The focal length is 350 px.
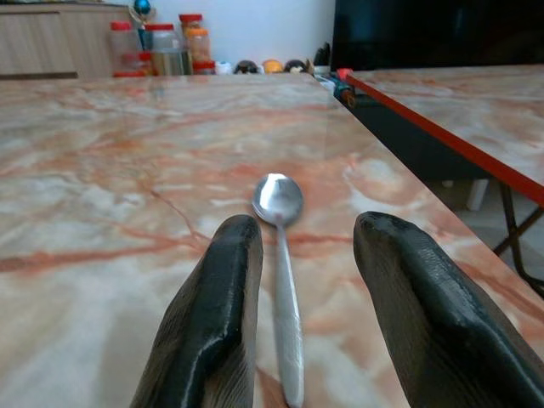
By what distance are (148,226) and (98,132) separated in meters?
0.28

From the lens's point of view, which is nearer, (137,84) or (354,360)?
(354,360)

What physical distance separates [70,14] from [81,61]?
0.12 m

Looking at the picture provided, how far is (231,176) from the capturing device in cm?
33.5

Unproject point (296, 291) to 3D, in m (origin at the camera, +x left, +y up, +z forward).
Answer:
(-0.015, -0.053, 0.194)

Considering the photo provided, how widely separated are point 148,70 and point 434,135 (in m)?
1.10

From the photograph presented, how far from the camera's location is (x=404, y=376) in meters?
0.07

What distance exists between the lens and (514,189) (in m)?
0.34

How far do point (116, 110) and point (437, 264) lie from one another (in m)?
0.61

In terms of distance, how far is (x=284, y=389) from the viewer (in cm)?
14.4

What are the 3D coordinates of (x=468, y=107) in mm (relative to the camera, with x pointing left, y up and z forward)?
(-315, 142, 543)

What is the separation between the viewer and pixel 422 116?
51.1 centimetres

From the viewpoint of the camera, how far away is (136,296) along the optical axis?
0.19 metres

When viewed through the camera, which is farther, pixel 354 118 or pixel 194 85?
pixel 194 85

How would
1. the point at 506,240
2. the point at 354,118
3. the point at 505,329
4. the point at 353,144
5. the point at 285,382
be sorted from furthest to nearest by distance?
the point at 506,240, the point at 354,118, the point at 353,144, the point at 285,382, the point at 505,329

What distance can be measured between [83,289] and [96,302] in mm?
16

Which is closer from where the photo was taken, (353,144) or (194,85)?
(353,144)

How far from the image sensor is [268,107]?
0.57 m

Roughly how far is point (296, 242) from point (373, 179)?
0.416 feet

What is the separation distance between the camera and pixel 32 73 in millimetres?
988

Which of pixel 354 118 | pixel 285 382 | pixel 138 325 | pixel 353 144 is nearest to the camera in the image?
pixel 285 382

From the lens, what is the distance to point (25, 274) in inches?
8.30

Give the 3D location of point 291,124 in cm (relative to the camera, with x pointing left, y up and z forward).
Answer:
(-3.1, 10.3, 48.6)
